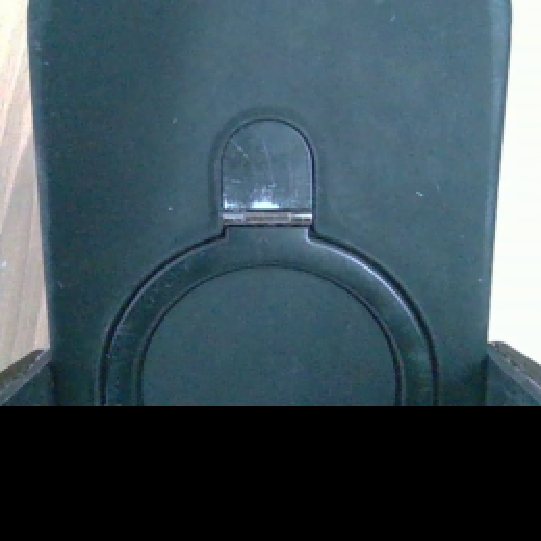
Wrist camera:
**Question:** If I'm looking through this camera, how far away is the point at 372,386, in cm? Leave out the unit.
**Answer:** 7.8

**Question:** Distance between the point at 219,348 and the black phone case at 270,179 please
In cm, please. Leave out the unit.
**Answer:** 2.7

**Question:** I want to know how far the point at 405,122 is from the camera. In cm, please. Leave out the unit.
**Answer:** 7.5

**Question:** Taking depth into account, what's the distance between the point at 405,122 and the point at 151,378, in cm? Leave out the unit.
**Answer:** 5.5

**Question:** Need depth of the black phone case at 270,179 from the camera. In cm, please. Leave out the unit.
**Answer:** 7.5

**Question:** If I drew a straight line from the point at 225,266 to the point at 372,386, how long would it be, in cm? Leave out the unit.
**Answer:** 3.0

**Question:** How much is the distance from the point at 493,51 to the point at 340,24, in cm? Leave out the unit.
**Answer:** 2.3

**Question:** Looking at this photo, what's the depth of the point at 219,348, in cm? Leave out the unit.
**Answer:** 7.8

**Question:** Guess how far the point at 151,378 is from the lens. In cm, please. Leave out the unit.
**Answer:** 7.9

